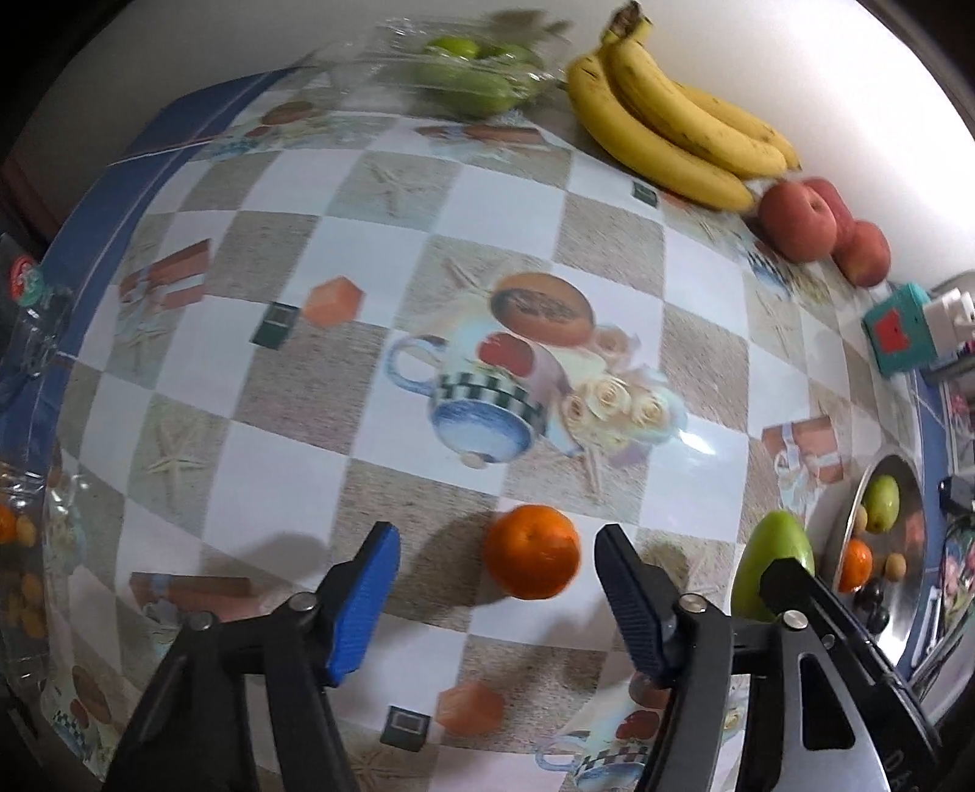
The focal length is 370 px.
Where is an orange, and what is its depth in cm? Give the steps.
Location: (532, 552)
Endpoints: (482, 552), (581, 552)
Size in pixels = 581 - 482 = 99 px
Physical size ~ 3.6 cm
Depth = focal length * physical size / size in pixels = 370 * 3.6 / 99 = 13.5 cm
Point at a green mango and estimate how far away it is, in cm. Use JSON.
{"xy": [768, 554], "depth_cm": 10.7}
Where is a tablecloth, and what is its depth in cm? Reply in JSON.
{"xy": [293, 427], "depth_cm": 15.0}
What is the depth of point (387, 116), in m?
0.200
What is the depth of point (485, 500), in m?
0.154
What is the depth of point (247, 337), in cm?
15.5
